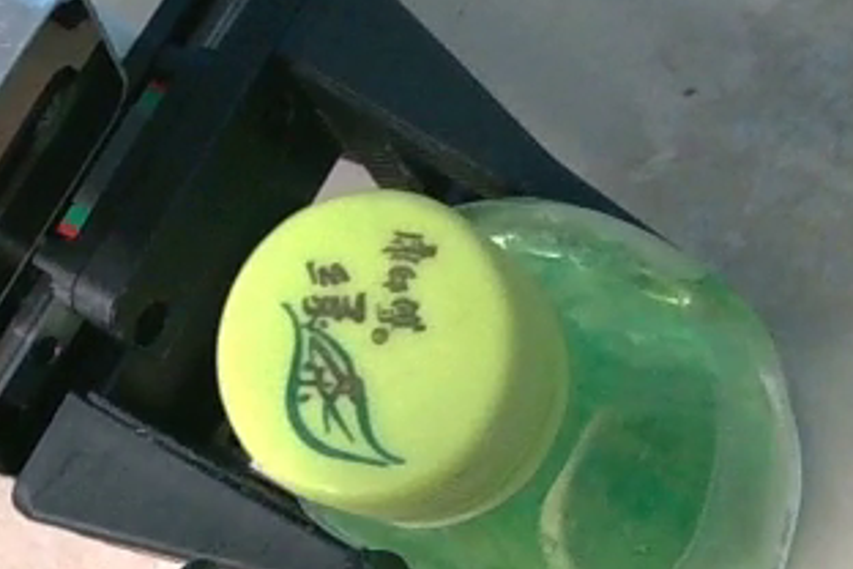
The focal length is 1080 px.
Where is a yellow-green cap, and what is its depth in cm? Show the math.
Pixel: (392, 354)
Endpoints: (323, 500), (463, 219)
Size in the image = √((463 − 323)² + (500 − 219)²) = 314 px
Physical size ≈ 3.1 cm
Depth = focal length × physical size ÷ size in the image = 1080 × 3.1 ÷ 314 = 10.7 cm
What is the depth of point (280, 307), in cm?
10.9
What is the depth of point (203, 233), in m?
0.188
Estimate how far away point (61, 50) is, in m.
0.135
